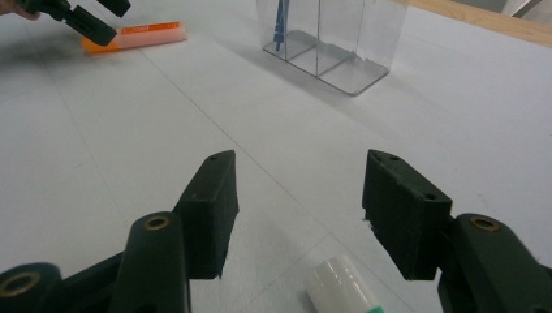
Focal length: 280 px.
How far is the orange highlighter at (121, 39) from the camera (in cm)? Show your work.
Real span ~ 11.5 cm
Edge pixels: (83, 45), (186, 29)
Span in pixels = sqrt((186 - 83)**2 + (45 - 29)**2) = 104 px
Depth = focal length * real span / span in pixels = 280 * 11.5 / 104 = 31.0 cm
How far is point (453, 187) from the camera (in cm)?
18.0
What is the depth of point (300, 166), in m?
0.199
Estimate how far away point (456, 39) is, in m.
0.297
